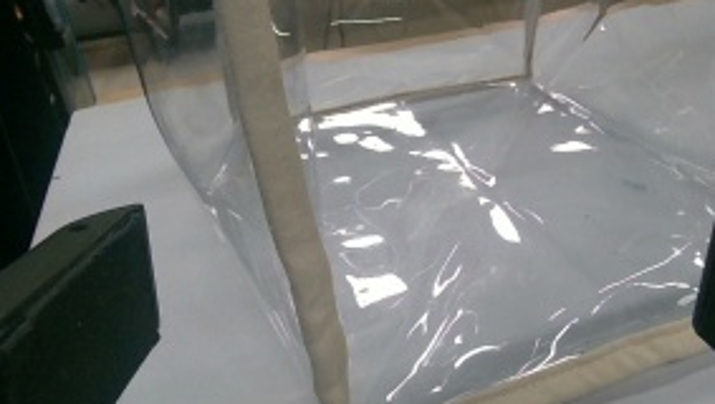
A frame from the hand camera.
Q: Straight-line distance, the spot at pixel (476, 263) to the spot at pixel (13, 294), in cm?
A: 17.3
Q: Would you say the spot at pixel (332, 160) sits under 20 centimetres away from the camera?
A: no
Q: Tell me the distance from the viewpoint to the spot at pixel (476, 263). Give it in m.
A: 0.214
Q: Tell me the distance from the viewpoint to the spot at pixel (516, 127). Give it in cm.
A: 32.6
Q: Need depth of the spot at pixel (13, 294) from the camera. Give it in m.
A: 0.065
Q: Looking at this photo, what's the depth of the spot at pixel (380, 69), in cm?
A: 43.3
